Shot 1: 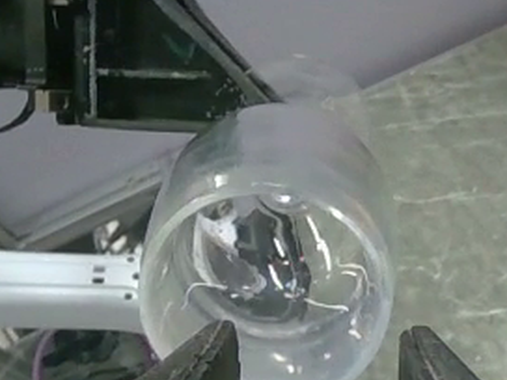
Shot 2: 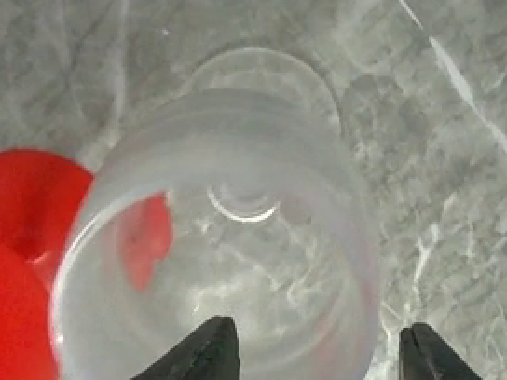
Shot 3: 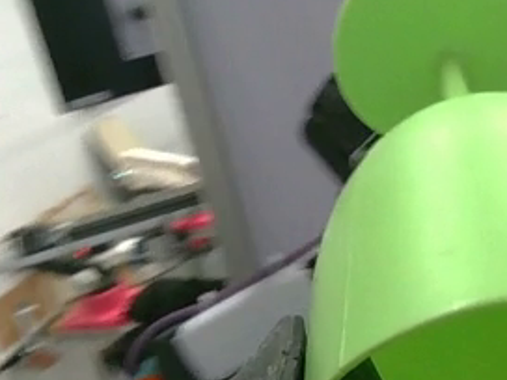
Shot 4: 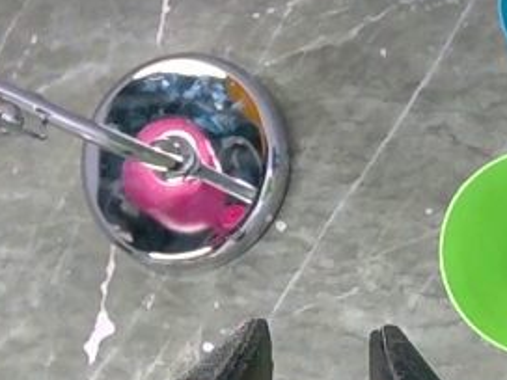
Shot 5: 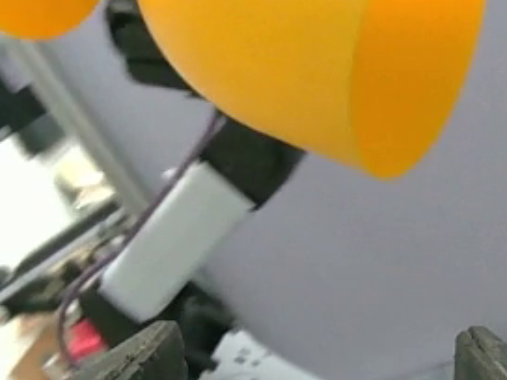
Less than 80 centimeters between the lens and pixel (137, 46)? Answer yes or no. yes
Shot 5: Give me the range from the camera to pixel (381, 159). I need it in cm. 20.6 centimeters
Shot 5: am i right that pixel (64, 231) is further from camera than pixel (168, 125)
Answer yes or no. yes
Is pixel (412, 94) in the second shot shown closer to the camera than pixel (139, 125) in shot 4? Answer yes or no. yes
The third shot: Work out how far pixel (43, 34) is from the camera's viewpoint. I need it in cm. 94.2 centimeters
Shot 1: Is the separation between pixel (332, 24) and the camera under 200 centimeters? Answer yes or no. yes
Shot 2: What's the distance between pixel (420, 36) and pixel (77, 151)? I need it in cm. 14.6 centimeters
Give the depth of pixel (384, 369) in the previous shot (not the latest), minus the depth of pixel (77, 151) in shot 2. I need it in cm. -19.7 centimeters
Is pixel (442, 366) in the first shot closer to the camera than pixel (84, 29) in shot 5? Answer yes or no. yes
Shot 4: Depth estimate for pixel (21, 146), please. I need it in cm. 56.2 centimeters
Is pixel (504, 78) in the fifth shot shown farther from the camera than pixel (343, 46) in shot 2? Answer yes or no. yes
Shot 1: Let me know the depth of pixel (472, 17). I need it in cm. 85.8 centimeters
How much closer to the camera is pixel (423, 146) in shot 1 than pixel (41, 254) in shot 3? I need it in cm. 27.0 centimeters
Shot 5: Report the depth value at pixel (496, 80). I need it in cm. 75.5 centimeters
